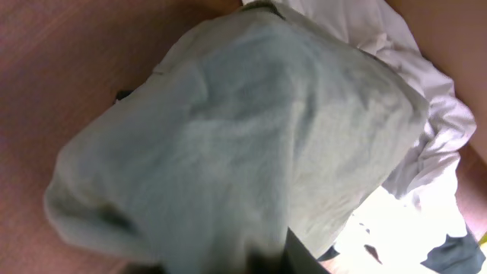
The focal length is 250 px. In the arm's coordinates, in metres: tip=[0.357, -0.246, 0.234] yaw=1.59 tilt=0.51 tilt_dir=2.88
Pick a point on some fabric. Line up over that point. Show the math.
Fabric: at (409, 219)
Spot straight below the gripper: (214, 172)
Gap right in the picture ~ 0.277 m
Gap up in the picture ~ -0.066 m
Picture right, in the arm's axes = (cos(yaw), sin(yaw)) = (cos(1.59), sin(1.59)) = (-0.019, 1.000)
Picture up, in the arm's axes = (-sin(yaw), cos(yaw)) = (-1.000, -0.019)
Move = gap right * picture right + gap up * picture up = 0.277 * (-0.019, 1.000) + (-0.066) * (-1.000, -0.019) = (0.061, 0.278) m
Target = tip + move = (0.357, -0.246) + (0.061, 0.278) = (0.418, 0.032) m
Distance to move = sqrt(0.061**2 + 0.278**2) = 0.285 m
Lined up to begin with (within 0.02 m)? 0.285 >= 0.02, so no
